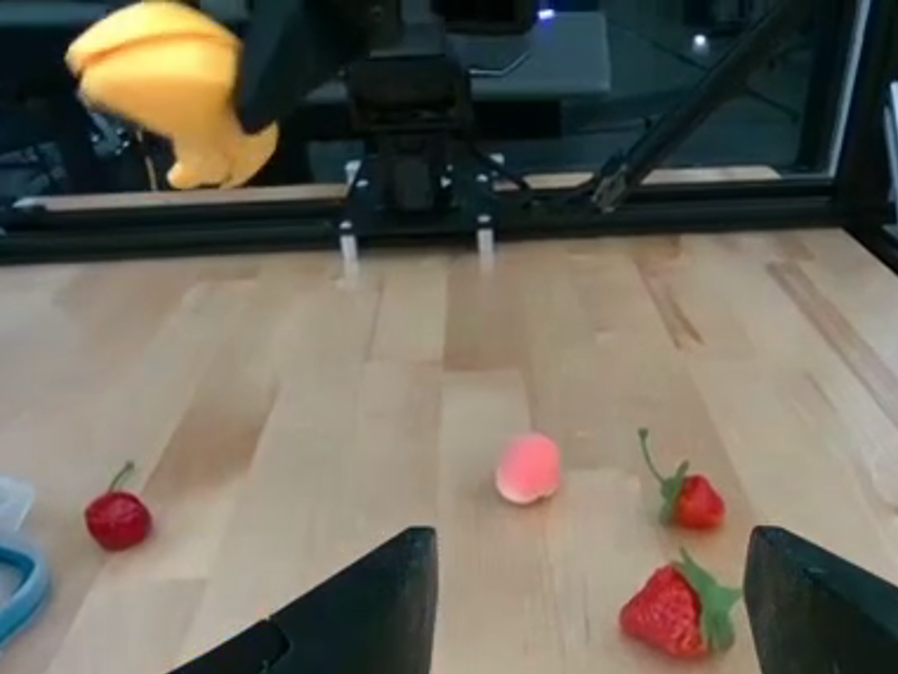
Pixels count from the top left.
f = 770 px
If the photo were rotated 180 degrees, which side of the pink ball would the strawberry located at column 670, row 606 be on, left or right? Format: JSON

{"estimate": "left"}

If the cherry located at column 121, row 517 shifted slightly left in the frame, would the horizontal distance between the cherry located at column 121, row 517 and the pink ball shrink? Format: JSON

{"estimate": "no"}

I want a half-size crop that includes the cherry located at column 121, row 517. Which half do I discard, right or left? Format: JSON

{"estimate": "right"}

